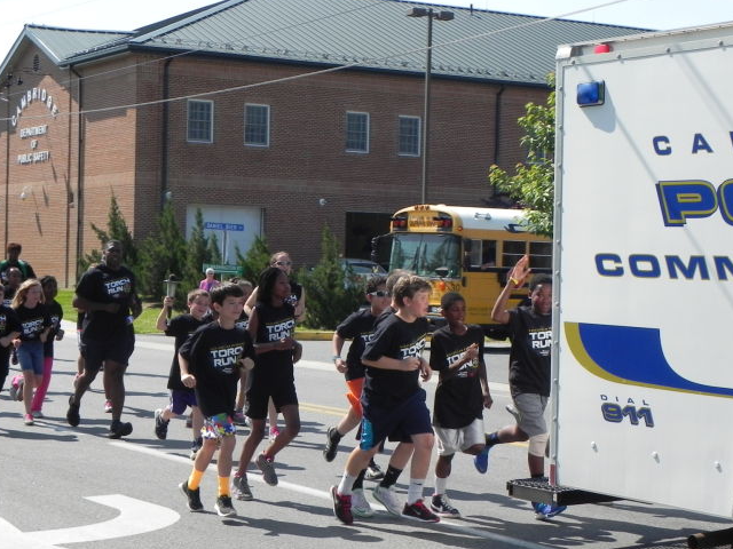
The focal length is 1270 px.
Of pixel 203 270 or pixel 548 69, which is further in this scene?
pixel 548 69

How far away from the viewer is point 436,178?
4725 cm

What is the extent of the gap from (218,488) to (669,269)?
413 cm

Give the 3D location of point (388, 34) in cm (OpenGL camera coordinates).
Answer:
(84, 906, -4770)

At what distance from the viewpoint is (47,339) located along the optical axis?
1382cm

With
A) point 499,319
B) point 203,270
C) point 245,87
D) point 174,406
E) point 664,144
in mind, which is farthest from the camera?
point 245,87

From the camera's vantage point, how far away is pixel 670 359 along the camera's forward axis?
6747mm

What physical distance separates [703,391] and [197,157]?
126 feet

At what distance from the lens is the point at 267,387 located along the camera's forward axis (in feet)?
31.4

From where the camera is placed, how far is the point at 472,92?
4752 centimetres

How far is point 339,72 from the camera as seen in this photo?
45.4 metres

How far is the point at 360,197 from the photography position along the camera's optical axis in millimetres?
46580

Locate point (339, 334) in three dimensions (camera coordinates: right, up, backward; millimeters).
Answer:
(-219, -489, -10305)

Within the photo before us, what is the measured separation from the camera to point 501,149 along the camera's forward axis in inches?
1913

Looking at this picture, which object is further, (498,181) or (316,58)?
(316,58)

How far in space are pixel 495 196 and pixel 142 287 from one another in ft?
39.0

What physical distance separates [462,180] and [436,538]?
131 ft

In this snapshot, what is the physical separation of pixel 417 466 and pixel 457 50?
1619 inches

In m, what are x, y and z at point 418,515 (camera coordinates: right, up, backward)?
(0.36, -1.65, -8.66)

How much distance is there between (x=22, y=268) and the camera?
62.1 ft

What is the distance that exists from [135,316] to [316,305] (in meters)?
18.6

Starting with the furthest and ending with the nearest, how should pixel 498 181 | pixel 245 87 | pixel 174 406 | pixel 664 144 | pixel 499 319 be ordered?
pixel 245 87 → pixel 498 181 → pixel 174 406 → pixel 499 319 → pixel 664 144

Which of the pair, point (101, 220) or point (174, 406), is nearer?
point (174, 406)
